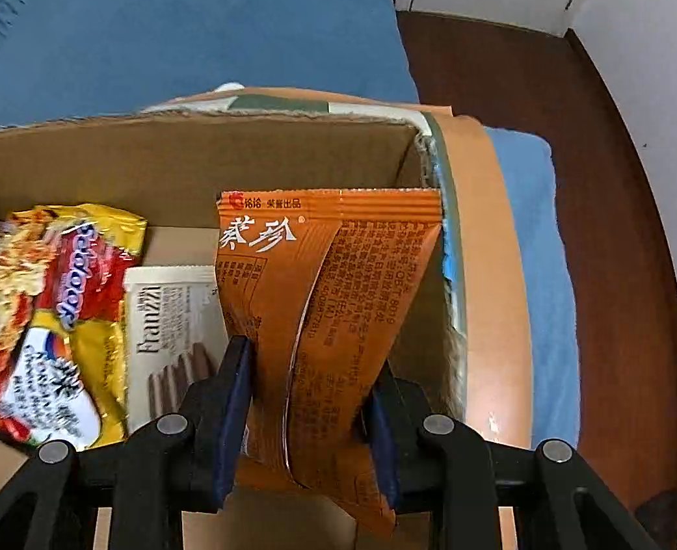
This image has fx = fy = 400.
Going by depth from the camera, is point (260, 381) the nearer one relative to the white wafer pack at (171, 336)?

yep

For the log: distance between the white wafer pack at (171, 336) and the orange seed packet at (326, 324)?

122 mm

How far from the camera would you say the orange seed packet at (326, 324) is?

98 mm

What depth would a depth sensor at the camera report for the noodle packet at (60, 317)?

177 mm

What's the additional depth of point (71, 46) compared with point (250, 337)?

592 mm

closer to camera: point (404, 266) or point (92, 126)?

point (404, 266)

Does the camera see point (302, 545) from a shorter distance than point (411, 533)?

nope

